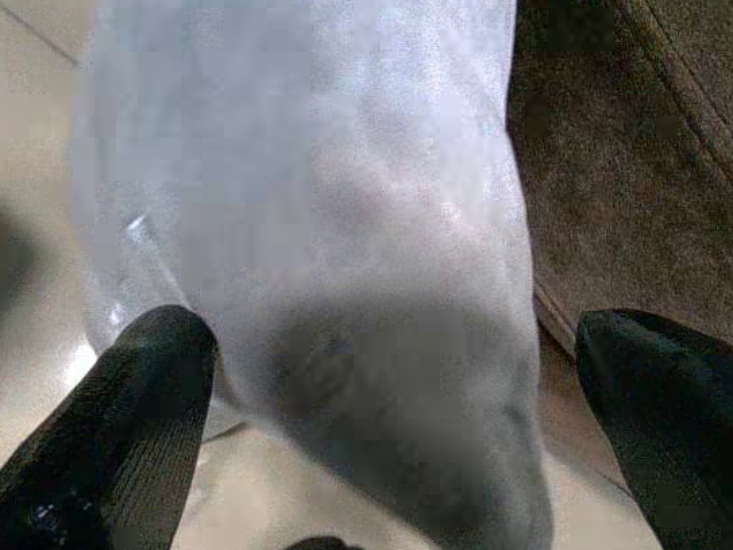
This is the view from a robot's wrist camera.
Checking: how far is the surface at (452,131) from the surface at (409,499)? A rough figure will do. 6 cm.
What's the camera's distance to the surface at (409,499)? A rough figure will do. 9 cm.
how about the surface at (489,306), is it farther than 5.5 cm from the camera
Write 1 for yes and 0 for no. 1
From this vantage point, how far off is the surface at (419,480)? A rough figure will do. 8 cm.
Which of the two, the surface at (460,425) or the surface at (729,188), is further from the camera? The surface at (729,188).
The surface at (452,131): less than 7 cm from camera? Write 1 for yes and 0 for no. 0
